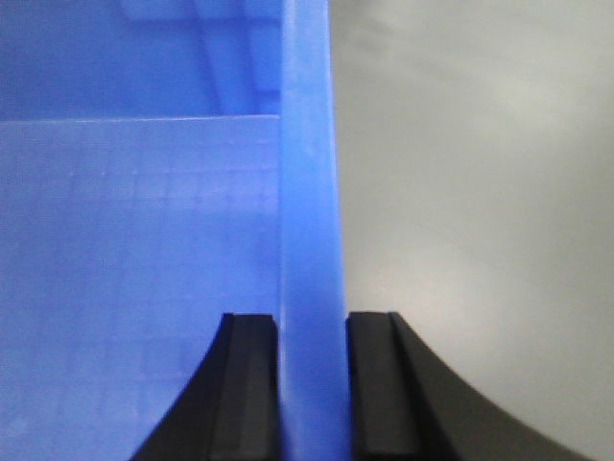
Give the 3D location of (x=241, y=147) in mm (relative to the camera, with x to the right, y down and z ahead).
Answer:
(-42, -45, 311)

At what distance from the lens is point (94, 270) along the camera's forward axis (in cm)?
28.0

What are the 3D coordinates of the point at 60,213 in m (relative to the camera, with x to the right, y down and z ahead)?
(-0.152, -0.002, 0.297)

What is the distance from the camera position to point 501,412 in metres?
0.075

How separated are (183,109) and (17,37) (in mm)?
97

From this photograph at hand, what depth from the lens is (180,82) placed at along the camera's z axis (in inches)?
11.48

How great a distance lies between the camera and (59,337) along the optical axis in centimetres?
26.3

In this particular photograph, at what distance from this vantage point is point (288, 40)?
0.549ft

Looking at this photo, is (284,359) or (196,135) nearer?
(284,359)

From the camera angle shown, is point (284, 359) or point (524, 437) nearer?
point (524, 437)

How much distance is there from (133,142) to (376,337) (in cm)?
25.6

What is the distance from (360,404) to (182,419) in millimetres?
32

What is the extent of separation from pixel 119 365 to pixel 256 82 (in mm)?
180

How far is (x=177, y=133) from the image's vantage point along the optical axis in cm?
31.4

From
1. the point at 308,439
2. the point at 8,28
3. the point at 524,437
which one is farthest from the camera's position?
the point at 8,28

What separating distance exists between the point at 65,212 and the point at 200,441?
0.263 metres

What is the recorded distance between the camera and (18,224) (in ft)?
0.966

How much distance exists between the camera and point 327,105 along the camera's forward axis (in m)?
0.150

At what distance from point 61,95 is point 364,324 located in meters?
0.275

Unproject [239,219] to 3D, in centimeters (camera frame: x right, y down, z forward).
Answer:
(-4.1, 0.2, 29.3)

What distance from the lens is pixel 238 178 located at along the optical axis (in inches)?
11.96

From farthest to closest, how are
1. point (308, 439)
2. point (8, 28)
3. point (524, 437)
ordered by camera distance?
point (8, 28) > point (308, 439) > point (524, 437)

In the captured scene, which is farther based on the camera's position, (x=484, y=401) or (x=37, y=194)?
(x=37, y=194)
